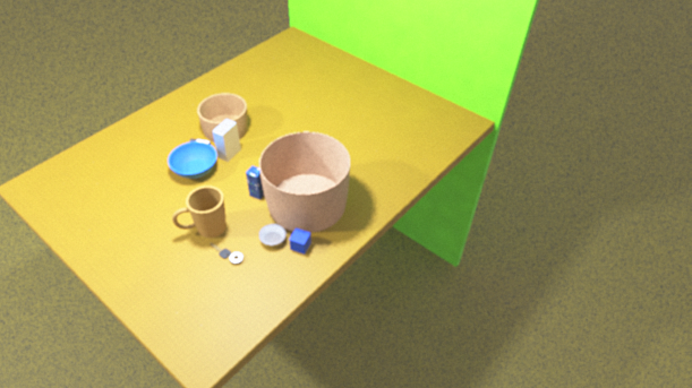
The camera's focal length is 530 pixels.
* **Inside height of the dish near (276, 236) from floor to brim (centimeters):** 1.6 centimetres
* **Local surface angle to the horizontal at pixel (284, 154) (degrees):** 88 deg
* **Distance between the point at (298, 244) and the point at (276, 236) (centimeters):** 6.6 centimetres
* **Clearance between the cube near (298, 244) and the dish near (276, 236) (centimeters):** 1.6 centimetres
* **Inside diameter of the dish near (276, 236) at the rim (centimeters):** 4.7 centimetres
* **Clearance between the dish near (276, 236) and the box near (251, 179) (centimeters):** 9.0 centimetres
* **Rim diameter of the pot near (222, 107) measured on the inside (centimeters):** 11.1 centimetres
